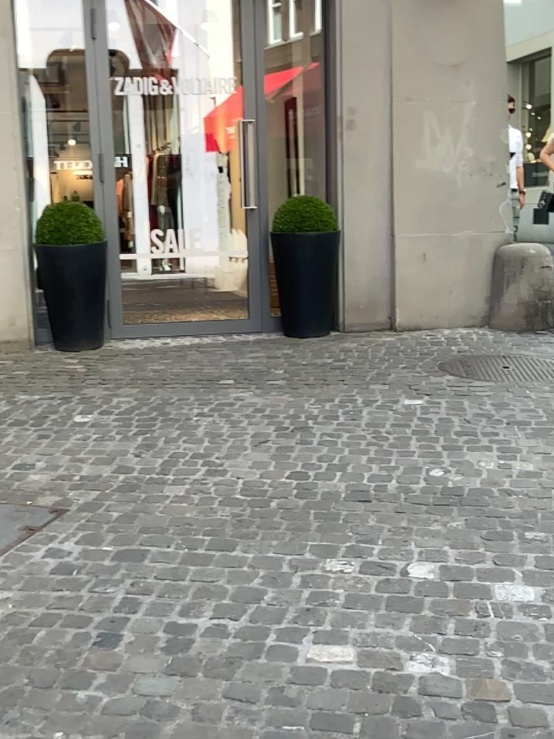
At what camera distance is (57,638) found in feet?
9.21

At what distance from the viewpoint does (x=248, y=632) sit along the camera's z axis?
2811 mm

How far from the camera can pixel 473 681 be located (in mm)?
2531

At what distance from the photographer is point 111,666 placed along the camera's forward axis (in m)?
2.64

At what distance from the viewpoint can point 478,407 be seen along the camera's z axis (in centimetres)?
491

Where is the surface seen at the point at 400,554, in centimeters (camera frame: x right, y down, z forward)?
(39, 59, 330)

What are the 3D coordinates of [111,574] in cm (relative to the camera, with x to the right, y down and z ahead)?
(-51, 64, 321)

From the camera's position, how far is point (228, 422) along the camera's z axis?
473 centimetres

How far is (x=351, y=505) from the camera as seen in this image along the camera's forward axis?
373 centimetres

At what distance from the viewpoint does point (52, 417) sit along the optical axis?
4.87 m

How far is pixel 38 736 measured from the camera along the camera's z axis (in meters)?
2.34
